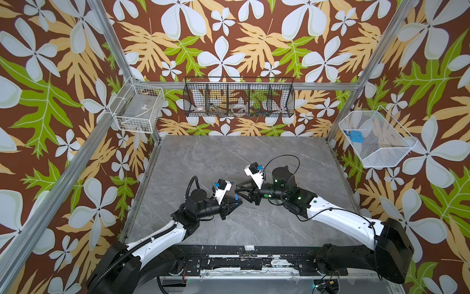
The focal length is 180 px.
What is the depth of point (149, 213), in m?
0.90
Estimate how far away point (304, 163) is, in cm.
109.7
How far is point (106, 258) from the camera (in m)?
0.43
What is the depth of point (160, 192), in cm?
98.1
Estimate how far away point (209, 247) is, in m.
0.82
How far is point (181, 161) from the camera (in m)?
1.11
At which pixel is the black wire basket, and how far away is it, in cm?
(215, 97), 101.7 cm
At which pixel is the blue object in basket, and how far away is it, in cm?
(355, 135), 87.5 cm
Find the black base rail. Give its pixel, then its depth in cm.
(199, 260), 76.6 cm
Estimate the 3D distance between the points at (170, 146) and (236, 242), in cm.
72.7
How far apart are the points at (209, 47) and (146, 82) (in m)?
0.39
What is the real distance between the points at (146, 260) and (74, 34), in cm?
77.3
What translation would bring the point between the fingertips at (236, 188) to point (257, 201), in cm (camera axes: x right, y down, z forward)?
7.5, 3.2, -7.3
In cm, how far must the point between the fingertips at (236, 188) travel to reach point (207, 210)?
14.1
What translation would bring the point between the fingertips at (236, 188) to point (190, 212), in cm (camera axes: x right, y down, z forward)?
-16.8, 7.5, -7.0
